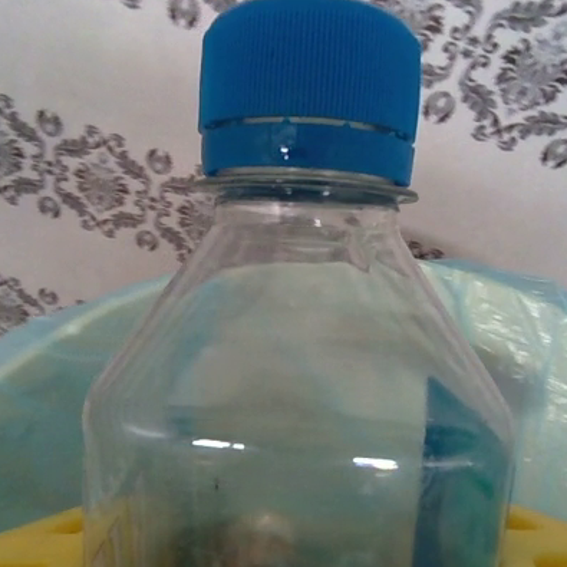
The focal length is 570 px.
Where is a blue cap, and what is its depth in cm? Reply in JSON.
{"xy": [309, 79], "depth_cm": 6.7}
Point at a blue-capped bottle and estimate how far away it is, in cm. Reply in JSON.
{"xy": [300, 431], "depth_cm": 5.9}
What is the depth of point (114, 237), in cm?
33.8
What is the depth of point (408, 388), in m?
0.07
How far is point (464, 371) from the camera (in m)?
0.07
